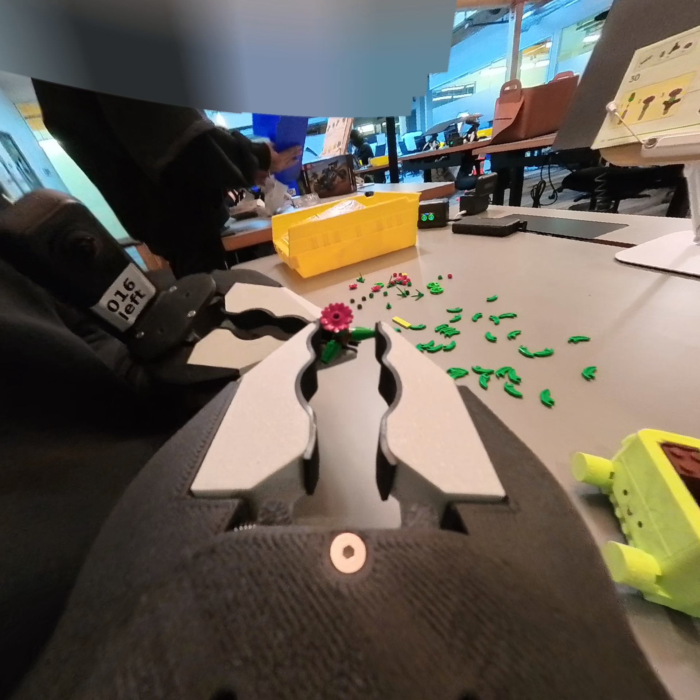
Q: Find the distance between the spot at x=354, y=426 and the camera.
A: 24.7 cm
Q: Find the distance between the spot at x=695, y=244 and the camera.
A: 40.3 cm
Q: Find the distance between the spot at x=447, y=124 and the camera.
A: 246.7 cm
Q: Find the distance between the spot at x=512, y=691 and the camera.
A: 3.7 cm
